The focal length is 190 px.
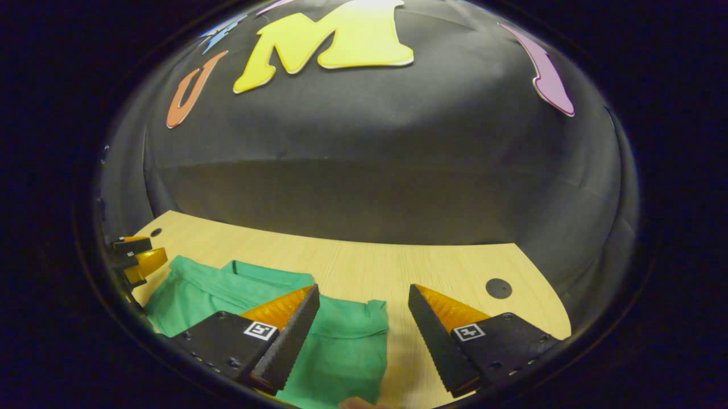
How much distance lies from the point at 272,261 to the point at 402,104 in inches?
13.76

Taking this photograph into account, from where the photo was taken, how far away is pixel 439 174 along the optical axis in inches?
10.10

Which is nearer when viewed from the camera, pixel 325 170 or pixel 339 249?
pixel 325 170

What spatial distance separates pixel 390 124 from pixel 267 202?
268 millimetres

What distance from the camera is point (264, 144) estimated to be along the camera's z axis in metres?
0.252

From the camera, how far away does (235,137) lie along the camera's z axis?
0.813ft

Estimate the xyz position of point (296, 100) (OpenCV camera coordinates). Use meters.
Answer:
(-0.107, -0.190, 0.218)

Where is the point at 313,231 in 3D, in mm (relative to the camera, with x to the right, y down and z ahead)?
(-104, 50, 348)

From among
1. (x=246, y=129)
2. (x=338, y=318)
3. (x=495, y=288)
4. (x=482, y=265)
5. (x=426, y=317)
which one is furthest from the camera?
(x=482, y=265)

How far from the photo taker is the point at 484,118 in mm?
194

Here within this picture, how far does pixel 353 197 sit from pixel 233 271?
247 millimetres

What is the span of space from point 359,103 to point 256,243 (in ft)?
1.122

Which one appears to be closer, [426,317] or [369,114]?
[426,317]

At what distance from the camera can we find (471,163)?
239 mm

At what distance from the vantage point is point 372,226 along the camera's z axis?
1.070 feet

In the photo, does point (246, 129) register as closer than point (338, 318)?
No

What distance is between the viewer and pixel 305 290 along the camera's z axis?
0.128m

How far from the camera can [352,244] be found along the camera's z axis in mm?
345

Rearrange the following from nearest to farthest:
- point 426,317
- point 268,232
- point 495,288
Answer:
1. point 426,317
2. point 495,288
3. point 268,232

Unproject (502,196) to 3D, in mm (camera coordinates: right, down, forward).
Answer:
(248, -27, 262)

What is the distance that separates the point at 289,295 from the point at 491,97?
0.368 meters

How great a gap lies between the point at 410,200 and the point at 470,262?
17.8cm

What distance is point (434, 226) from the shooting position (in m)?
0.317
